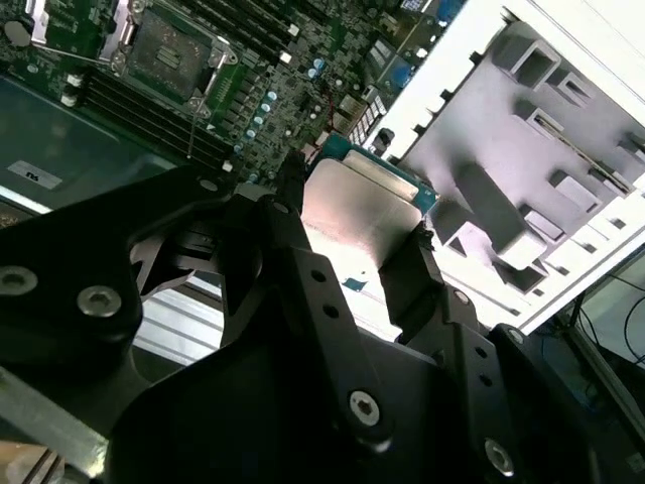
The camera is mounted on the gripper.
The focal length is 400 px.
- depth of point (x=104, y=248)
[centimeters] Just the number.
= 7.3
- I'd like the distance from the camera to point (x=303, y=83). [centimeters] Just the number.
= 35.5
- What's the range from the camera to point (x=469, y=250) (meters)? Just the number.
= 0.466
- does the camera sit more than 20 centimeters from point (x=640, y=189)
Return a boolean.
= true
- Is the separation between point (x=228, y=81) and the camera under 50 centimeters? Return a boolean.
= true
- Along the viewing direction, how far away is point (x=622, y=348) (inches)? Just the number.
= 61.1
